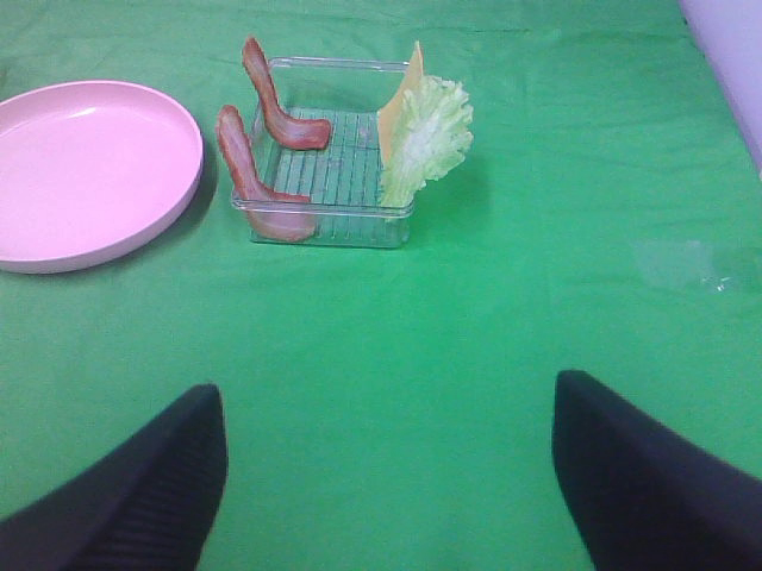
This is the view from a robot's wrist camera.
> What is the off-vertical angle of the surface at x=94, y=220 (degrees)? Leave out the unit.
82
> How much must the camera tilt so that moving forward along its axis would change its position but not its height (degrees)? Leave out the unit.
53
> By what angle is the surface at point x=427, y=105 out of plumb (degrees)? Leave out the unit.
46
